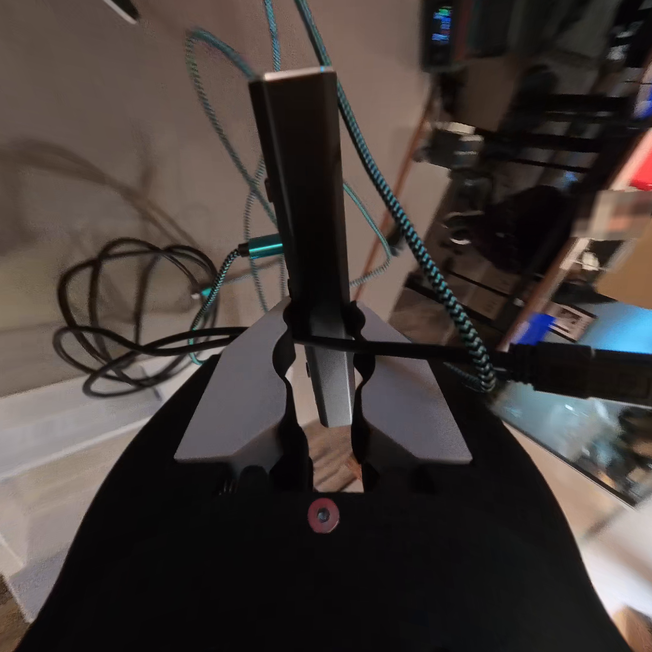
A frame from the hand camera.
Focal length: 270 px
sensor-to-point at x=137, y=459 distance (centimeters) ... 6
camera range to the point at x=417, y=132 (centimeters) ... 43
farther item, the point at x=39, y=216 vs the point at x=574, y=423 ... point at x=574, y=423
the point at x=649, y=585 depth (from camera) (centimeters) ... 274
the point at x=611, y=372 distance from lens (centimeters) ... 7
